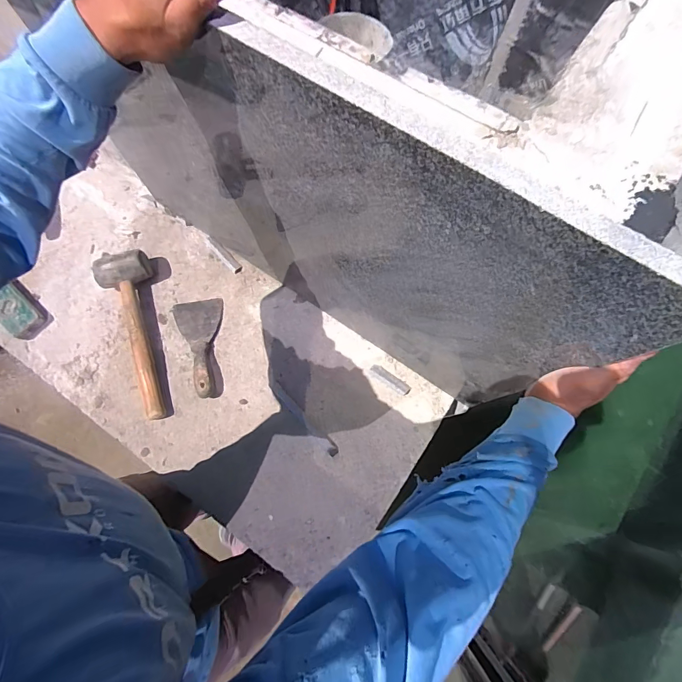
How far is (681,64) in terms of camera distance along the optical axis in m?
0.414

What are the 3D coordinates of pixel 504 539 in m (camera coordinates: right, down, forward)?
(0.139, 0.169, 0.320)

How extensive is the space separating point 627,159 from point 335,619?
48.8 centimetres

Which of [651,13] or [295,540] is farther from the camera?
[295,540]

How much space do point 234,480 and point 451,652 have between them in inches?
19.03

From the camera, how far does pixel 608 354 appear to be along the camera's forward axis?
12.68 inches

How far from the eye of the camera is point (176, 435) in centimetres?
69.8

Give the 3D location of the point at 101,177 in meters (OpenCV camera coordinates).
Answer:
(-0.539, -0.369, 0.847)

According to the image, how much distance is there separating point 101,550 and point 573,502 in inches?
41.09

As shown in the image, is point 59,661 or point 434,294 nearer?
point 59,661

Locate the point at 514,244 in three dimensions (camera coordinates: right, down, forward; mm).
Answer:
(130, -72, 282)

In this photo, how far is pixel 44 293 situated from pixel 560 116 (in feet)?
3.096

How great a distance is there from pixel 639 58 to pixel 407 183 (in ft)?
1.172

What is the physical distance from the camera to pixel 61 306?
2.551 ft

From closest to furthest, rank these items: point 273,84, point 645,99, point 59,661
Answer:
point 59,661, point 273,84, point 645,99

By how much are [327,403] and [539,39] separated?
5.030ft

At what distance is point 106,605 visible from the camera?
227 mm

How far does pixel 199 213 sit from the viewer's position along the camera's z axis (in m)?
0.823

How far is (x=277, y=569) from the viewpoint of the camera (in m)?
0.633

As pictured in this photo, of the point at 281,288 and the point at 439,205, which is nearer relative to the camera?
the point at 439,205

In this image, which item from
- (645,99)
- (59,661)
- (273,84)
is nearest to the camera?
(59,661)

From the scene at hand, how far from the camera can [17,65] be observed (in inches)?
11.29

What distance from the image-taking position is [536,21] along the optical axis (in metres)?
1.309
